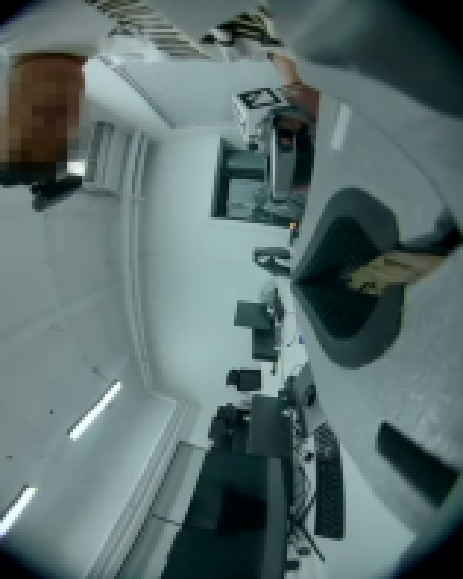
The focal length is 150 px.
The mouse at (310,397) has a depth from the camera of 59 centimeters.
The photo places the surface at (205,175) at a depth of 173 centimeters.
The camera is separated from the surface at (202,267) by 217 centimeters.
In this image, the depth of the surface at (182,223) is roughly 199 centimeters.
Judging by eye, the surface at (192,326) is 254 centimeters from the camera.
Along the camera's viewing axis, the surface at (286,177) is 16 centimeters out.
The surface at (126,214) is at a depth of 162 centimeters.
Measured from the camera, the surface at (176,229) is 204 centimeters away.
